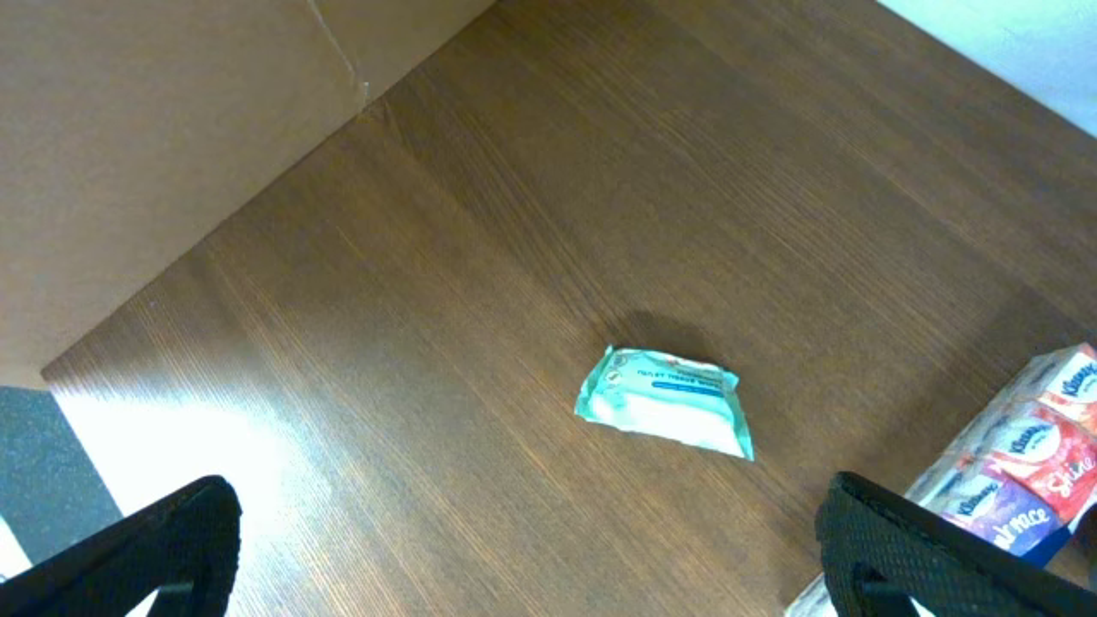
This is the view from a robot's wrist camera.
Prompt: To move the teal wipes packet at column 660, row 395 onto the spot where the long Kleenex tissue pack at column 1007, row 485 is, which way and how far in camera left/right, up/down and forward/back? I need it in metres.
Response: right: 0.205, down: 0.049 and back: 0.049

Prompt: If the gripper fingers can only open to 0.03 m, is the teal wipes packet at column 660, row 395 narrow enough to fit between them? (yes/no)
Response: No.

